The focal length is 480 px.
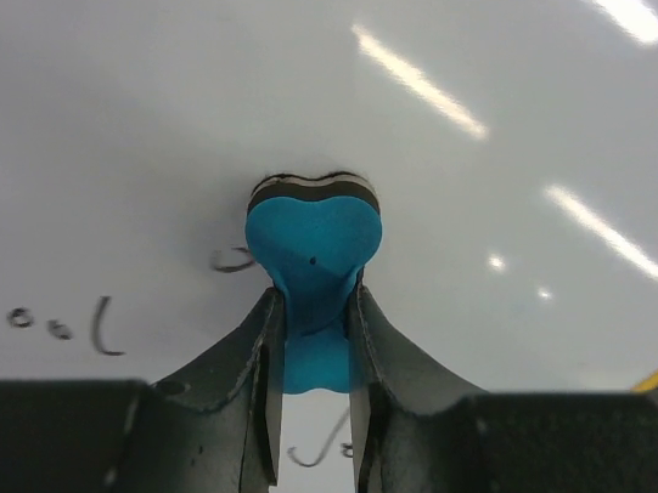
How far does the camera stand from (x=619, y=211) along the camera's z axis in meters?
0.154

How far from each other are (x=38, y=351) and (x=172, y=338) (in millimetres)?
50

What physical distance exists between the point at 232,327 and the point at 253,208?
0.194 ft

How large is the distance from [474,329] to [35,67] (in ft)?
0.532

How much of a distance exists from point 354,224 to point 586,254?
88mm

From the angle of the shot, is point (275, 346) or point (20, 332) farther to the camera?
point (20, 332)

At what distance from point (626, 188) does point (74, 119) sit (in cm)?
16.6

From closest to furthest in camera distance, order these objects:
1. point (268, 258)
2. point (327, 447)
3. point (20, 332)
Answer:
1. point (268, 258)
2. point (20, 332)
3. point (327, 447)

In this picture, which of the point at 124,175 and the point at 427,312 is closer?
the point at 124,175

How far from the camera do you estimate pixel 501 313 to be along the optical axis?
0.175 metres

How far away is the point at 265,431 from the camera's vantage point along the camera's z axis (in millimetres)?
99

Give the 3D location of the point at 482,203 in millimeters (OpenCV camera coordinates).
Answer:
(48, -14, 150)

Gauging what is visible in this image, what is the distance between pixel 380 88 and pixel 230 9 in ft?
0.143

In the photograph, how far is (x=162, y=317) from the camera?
16.7 cm

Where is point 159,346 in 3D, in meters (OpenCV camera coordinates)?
(-0.062, 0.037, 0.174)

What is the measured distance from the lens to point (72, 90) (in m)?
0.124

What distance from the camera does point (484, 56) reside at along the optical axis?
0.414 feet

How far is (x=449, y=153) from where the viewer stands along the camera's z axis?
5.53 inches

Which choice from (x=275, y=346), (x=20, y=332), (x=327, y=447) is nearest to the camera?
(x=275, y=346)

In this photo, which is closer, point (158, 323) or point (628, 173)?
point (628, 173)

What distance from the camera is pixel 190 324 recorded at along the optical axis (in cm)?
16.9

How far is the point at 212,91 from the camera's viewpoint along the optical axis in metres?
0.127

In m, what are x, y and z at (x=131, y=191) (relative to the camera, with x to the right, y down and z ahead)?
(-0.059, -0.017, 0.141)
